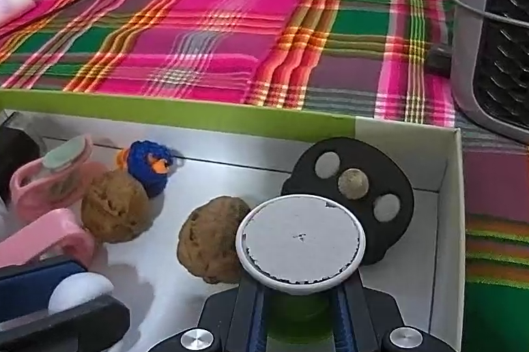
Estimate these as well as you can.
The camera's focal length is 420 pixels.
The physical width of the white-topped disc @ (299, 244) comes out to 34mm.
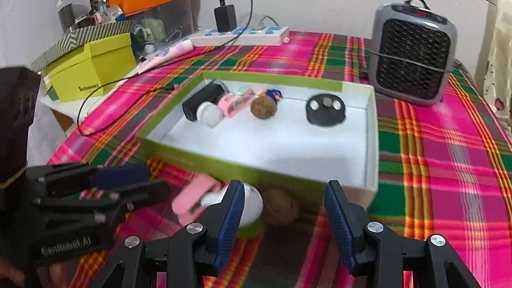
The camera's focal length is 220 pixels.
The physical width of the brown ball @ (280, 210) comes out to 25mm.
